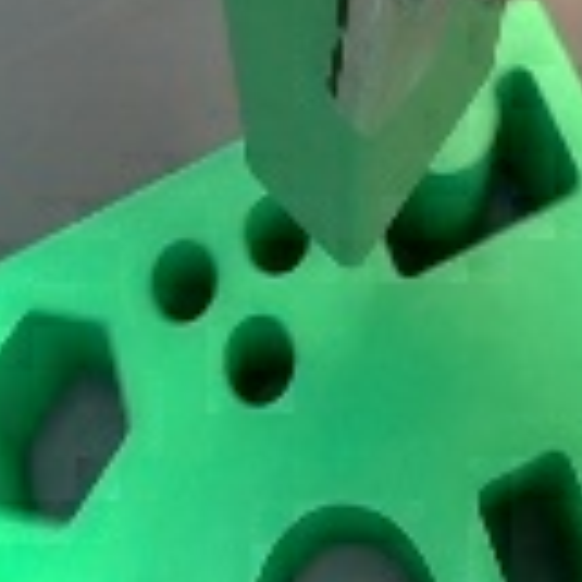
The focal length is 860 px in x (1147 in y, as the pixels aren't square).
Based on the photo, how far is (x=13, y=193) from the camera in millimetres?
342

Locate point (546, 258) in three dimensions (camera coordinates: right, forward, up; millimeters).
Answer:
(77, 263, 8)

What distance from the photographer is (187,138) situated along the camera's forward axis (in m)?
0.342

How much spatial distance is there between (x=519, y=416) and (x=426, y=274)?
41 millimetres

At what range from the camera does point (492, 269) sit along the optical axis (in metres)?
0.264

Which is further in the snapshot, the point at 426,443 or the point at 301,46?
the point at 426,443

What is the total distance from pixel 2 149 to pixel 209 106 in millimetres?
89

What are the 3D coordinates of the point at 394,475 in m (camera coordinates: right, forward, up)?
(0.029, 0.250, -0.038)

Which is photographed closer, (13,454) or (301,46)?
(301,46)

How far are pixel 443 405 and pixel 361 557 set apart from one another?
5.8cm

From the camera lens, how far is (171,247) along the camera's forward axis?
0.911 feet

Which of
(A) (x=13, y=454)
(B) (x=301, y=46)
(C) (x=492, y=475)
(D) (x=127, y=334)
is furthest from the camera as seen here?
(A) (x=13, y=454)

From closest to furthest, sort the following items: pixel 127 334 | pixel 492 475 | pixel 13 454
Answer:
pixel 492 475 < pixel 127 334 < pixel 13 454

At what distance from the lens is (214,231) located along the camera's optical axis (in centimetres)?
27.6

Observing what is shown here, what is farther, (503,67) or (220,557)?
(503,67)

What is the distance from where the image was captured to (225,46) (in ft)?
1.157

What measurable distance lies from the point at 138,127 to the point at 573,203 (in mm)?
171

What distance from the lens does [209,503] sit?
252 mm

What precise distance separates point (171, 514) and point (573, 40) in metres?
0.209

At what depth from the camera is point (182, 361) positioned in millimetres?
265

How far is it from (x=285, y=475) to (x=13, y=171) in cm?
16.5

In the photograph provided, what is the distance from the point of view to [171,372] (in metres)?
0.264

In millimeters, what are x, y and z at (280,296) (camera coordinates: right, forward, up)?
(-4, 268, -1)
